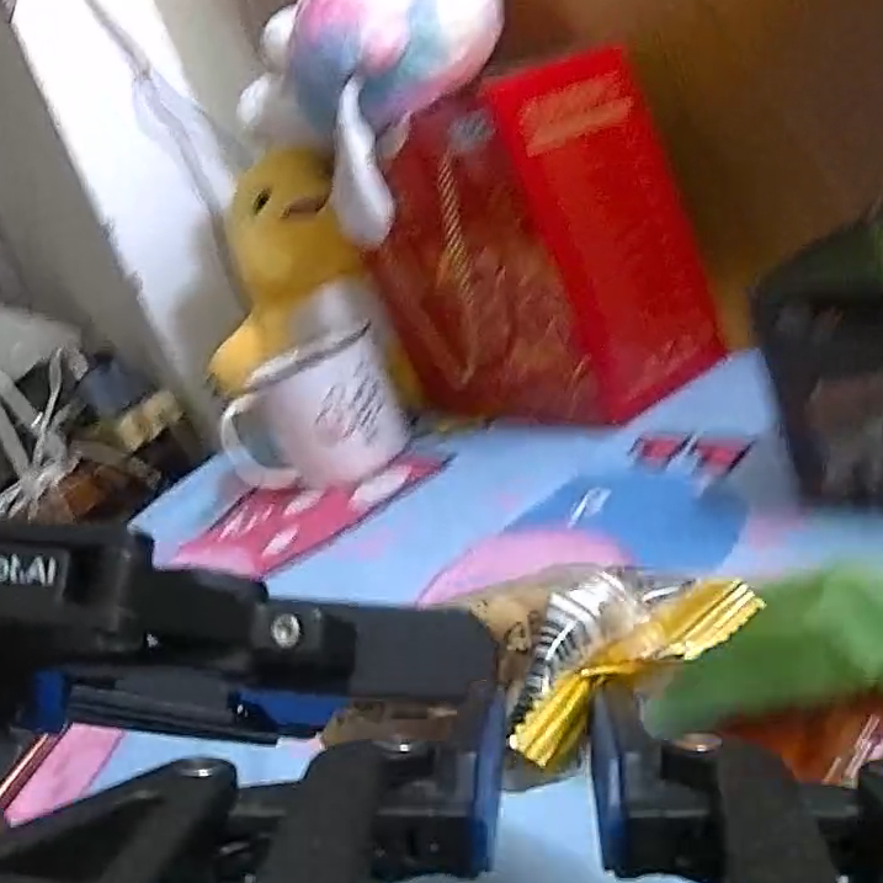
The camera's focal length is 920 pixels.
Which direction, as seen by the camera, would carry the green packet seen at (842, 631) away from the white mug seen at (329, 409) rather than toward it: right or left?
[A] left
[B] right
Answer: [B]
If my eyes are on the white mug and I'm where the camera is, should I glance right or left to spot the green packet seen at (842, 631)?
[A] left
[B] right
Answer: [B]
If a robot cleared objects in order of distance from the camera, farthest first, would the green packet seen at (842, 631) be cleared before the white mug?
[A] yes
[B] no
Answer: [B]
If a grayscale depth render shows close things white and distant things black, which would be whiter, the white mug or the green packet seen at (842, 631)?
[A] the white mug
[B] the green packet
Answer: [B]
